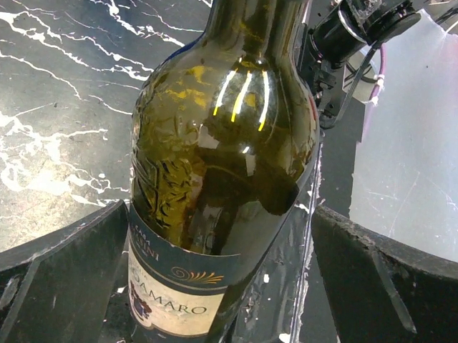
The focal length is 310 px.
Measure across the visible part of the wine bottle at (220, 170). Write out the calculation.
True size: about 6.0 cm
Endpoints: (133, 168), (309, 174)
Size in the image = sqrt((309 - 133)^2 + (174 - 168)^2) = 176 px
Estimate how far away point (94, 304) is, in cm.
11.4
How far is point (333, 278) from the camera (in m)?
0.120
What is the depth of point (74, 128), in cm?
27.3
